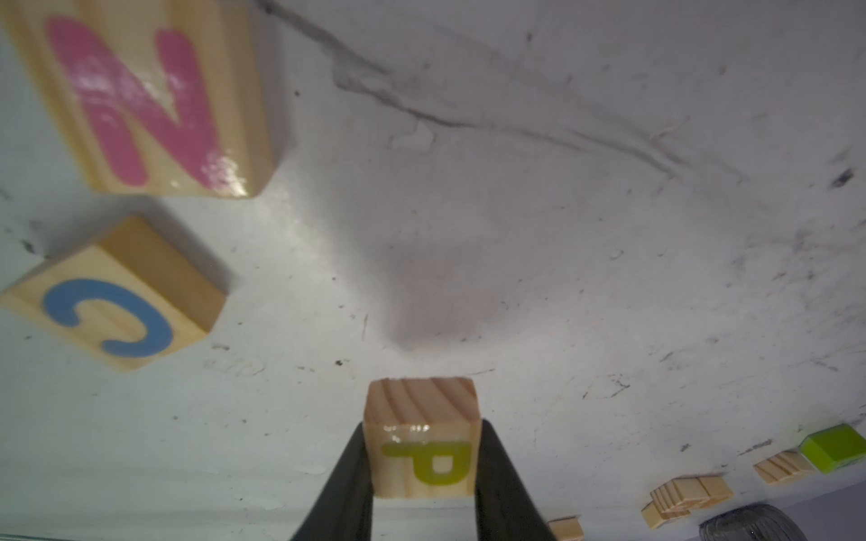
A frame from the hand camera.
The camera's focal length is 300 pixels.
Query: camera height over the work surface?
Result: 7.3 cm
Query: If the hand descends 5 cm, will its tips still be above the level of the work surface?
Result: No
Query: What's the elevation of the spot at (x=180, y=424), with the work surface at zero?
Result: 0.0 cm
